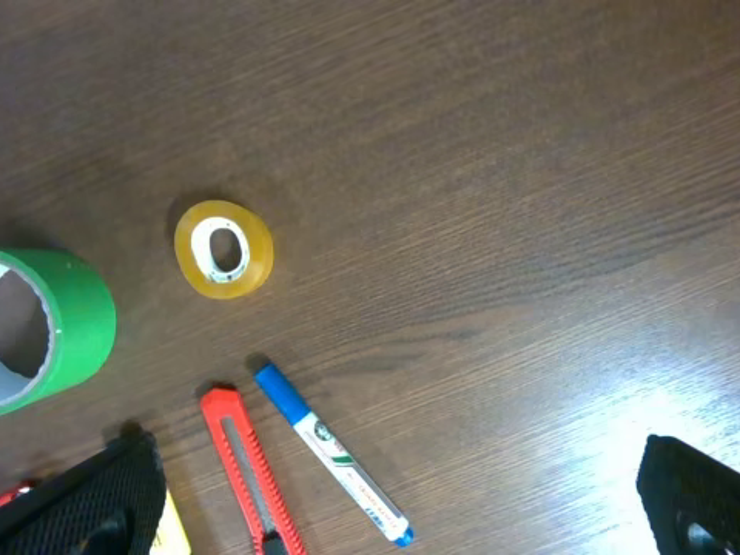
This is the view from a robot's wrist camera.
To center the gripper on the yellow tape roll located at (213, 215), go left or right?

It's left for the yellow tape roll located at (213, 215).

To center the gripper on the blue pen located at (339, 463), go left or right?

It's left for the blue pen located at (339, 463).

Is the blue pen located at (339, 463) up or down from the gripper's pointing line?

To aim directly at the blue pen located at (339, 463), the end effector must shift, in its own frame, down.

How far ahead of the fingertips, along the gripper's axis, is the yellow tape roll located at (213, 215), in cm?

20.3 centimetres more.

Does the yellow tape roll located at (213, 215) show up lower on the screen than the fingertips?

No.

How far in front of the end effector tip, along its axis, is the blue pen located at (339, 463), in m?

Around 0.155 metres to go.

